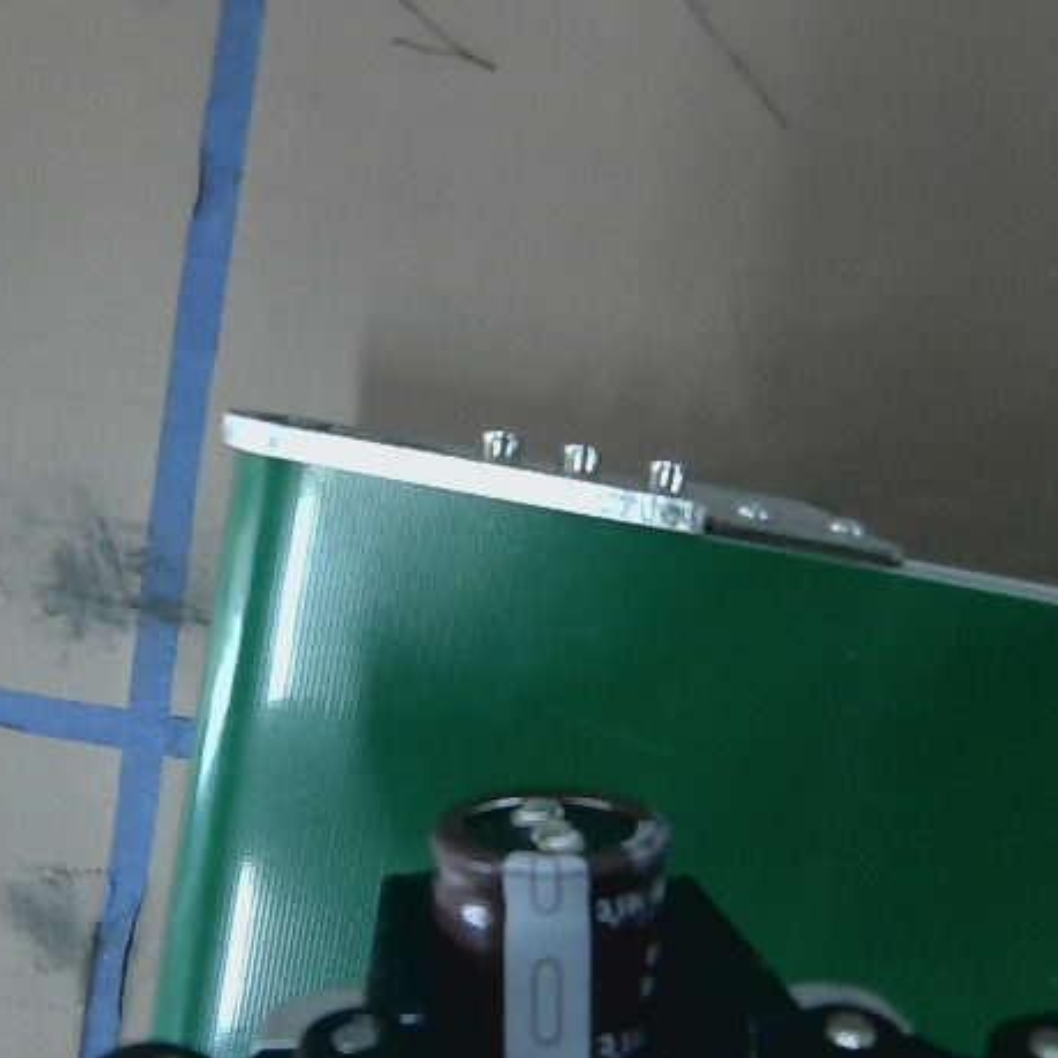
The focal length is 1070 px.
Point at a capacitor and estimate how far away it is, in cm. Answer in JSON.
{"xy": [549, 881], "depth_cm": 12.8}
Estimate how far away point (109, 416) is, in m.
0.249
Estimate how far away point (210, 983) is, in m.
0.194
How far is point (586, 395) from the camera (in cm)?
24.2
